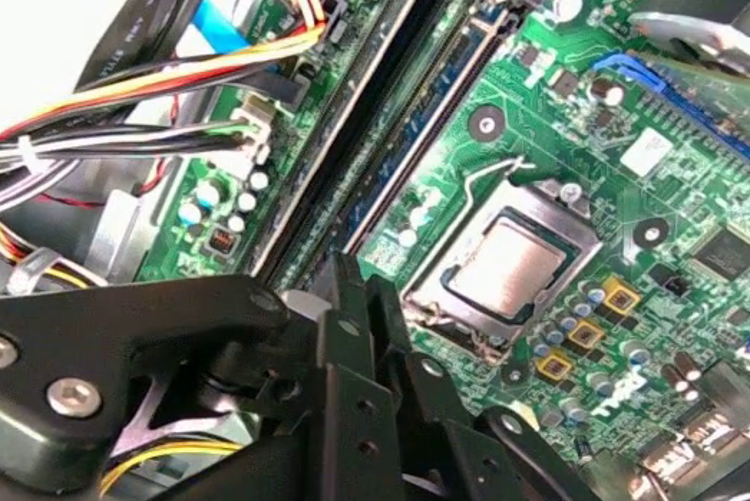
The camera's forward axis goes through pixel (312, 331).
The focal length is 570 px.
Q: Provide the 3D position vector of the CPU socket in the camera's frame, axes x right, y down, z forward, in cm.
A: 7.2, -2.8, 20.4
